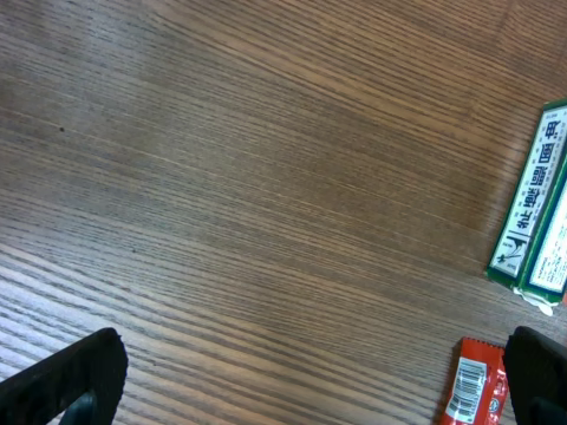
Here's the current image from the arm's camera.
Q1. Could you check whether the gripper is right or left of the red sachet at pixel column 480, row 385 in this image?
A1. Left

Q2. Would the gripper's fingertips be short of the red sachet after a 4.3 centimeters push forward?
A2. Yes

